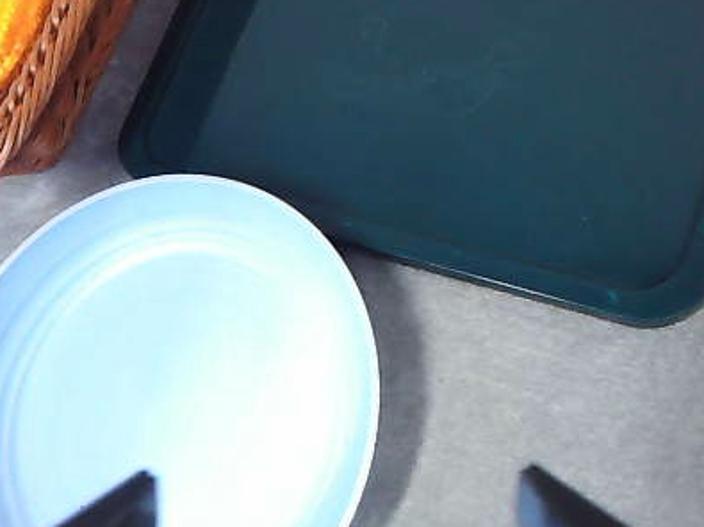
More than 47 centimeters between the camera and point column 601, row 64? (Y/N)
N

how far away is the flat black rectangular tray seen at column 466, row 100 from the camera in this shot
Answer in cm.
33.8 centimeters

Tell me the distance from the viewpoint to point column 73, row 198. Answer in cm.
39.0 centimeters

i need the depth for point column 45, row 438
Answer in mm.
348 millimeters

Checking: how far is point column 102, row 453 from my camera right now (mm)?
337 millimeters

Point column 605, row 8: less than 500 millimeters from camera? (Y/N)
Y

